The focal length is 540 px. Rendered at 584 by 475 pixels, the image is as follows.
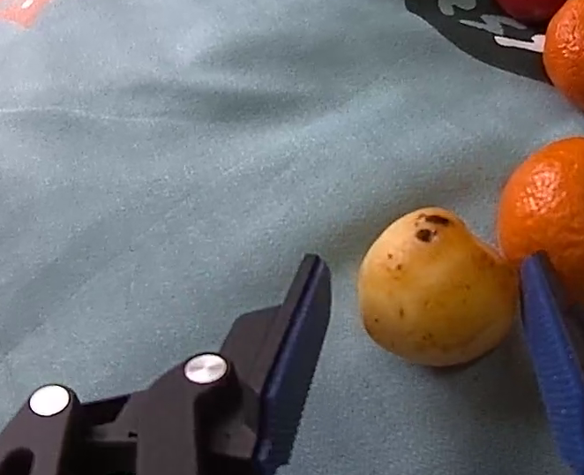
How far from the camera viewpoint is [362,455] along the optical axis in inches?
5.13

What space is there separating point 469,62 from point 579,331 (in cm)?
13.2

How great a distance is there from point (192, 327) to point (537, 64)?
15.0cm

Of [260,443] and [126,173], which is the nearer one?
[260,443]

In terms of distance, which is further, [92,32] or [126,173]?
[92,32]

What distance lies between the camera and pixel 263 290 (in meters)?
0.157

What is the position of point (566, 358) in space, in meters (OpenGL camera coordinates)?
(0.042, -0.021, -0.077)

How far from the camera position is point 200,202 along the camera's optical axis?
17.4 cm

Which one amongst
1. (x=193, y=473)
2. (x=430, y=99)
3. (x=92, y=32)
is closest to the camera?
(x=193, y=473)

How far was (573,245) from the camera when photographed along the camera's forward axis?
0.109 metres

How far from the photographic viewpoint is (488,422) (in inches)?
4.99

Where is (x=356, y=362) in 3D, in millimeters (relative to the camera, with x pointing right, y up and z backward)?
(16, -33, -142)

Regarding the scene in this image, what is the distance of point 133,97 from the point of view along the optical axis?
0.661 feet

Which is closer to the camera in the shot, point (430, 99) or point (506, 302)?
point (506, 302)

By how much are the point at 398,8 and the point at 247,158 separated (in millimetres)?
90

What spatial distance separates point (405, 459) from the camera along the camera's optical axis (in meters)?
0.127

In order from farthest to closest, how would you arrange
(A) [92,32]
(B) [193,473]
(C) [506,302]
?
(A) [92,32] → (C) [506,302] → (B) [193,473]

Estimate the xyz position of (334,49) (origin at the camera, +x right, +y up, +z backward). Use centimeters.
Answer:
(1.5, 7.1, -19.6)

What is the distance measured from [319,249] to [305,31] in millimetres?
95

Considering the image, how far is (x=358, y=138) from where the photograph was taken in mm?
174

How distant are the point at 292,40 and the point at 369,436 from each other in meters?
0.146

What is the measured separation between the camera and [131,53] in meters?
0.215
